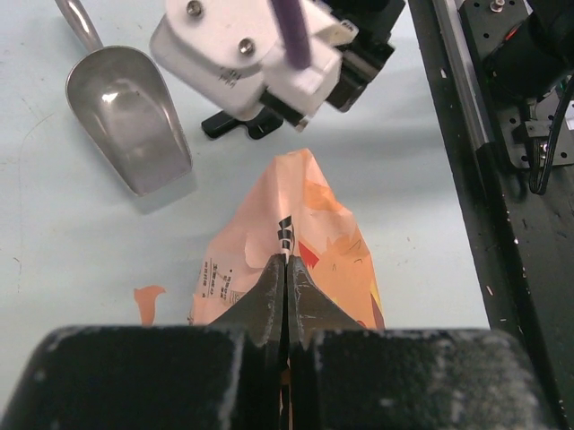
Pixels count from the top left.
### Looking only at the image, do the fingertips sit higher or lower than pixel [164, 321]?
higher

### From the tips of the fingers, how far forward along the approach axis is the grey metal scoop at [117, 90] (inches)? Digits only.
9

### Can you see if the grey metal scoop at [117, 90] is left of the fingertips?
yes

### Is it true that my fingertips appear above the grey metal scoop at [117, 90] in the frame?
no

